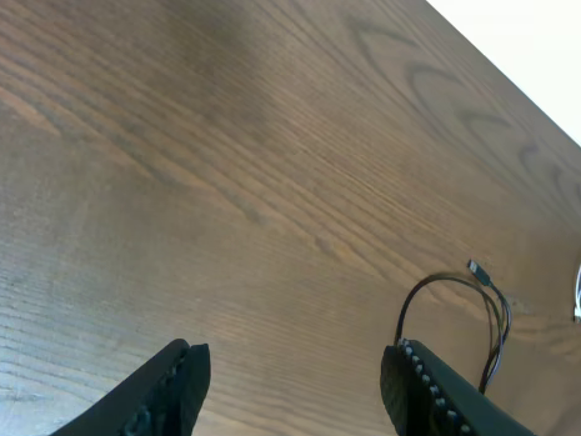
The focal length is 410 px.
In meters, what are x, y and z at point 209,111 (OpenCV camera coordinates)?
(-0.072, -0.095, 0.363)

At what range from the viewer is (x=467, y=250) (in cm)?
52.9

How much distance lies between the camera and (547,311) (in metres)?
0.62

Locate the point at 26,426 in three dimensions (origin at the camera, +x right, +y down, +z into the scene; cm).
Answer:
(-18.9, 15.0, 29.0)

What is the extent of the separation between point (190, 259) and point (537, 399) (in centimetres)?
57.1

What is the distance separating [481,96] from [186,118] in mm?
413

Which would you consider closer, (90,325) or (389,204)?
(90,325)

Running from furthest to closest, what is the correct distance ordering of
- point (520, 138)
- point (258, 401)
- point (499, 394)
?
point (520, 138)
point (499, 394)
point (258, 401)

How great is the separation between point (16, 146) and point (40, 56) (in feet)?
0.23

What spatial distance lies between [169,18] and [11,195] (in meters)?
0.19

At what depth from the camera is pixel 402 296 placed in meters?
0.47

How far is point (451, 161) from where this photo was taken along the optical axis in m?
0.52

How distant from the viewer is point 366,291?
44.4 cm

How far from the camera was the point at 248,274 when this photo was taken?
37.7cm

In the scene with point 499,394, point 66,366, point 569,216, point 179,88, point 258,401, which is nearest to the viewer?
point 66,366

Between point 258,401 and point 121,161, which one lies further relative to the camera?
point 258,401

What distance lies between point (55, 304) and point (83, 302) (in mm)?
18

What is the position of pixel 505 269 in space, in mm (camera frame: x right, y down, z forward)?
(304, 72, 566)

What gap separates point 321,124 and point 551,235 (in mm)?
449

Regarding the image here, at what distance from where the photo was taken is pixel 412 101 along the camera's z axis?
0.49m

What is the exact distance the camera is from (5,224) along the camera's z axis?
28.8 centimetres

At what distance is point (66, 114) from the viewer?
1.014 feet

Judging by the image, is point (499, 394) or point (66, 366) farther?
point (499, 394)
